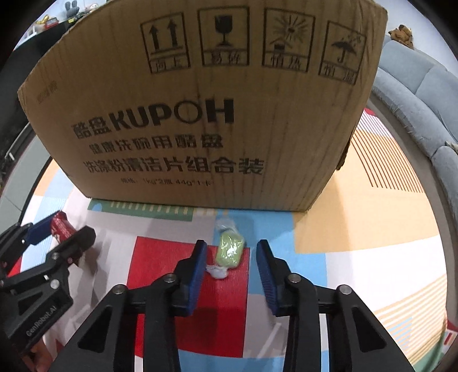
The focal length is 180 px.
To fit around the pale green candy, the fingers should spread 0.7in.
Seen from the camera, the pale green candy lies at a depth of 4.6in.
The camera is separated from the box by 2.5in.
